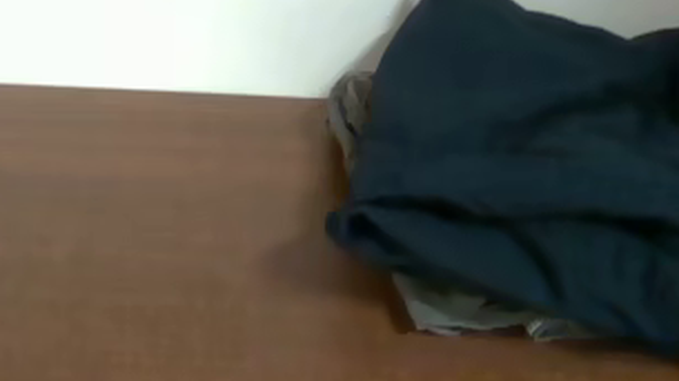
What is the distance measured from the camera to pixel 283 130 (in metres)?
0.574

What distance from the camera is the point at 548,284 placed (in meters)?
0.363

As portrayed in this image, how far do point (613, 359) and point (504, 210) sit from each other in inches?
4.06

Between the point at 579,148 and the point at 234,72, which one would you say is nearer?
the point at 579,148

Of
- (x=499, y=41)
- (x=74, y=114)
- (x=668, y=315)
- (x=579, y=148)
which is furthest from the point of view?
(x=74, y=114)

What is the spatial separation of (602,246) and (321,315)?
0.141 meters

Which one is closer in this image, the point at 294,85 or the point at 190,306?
the point at 190,306

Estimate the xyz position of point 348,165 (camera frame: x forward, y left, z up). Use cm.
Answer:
(50.2, -0.4, 1.7)

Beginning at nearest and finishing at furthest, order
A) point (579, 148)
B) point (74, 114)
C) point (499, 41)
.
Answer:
1. point (579, 148)
2. point (499, 41)
3. point (74, 114)

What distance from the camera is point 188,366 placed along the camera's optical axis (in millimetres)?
339

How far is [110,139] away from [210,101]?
107mm

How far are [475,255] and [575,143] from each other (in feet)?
0.332

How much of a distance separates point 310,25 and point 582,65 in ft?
0.717

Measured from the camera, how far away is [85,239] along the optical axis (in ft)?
1.367

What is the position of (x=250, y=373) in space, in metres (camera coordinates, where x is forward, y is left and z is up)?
(0.342, 0.043, -0.087)

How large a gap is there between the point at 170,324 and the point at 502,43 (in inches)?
11.07

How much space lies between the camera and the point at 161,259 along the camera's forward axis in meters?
0.410

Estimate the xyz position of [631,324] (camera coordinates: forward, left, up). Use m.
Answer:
(0.359, -0.135, -0.063)

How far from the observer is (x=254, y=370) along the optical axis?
34.4 centimetres

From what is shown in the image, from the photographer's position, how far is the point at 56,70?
23.40 inches

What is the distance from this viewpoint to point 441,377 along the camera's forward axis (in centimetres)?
35.6

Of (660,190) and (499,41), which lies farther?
(499,41)

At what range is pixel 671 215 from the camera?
35.3cm
